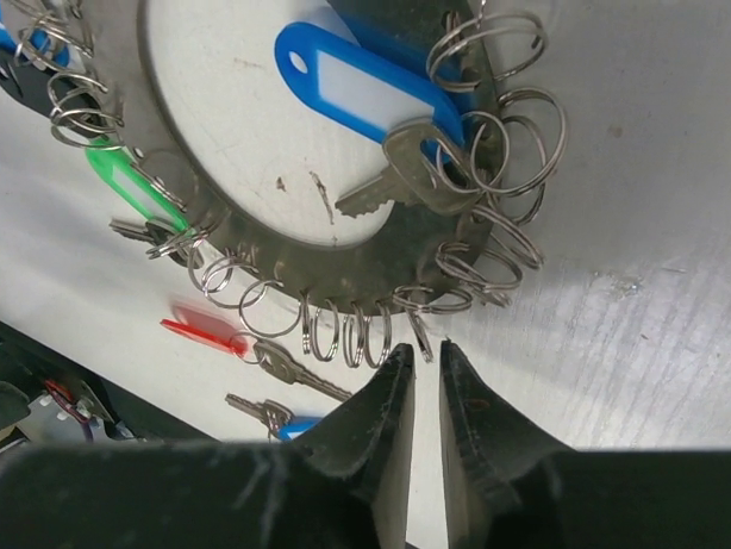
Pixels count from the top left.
Query: Claim one: the blue-tagged key at (361, 89) sits left of the green tag at (108, 161). Claim two: the blue-tagged key at (361, 89) sits right of the green tag at (108, 161). Which claim is true, the second claim or the first claim?
Result: The second claim.
Query: A person stands in front of the camera, facing it. Which of their hands, left or right, is nearer to the green tag at (108, 161)?
Result: Right.
Query: If the two objects were actually the same size, which would look bigger in the image, the green tag at (108, 161) or the blue-tagged key at (361, 89)?
Result: The blue-tagged key.
Query: Is it false that the green tag at (108, 161) is closer to the camera than the blue-tagged key at (361, 89)?
Result: Yes.
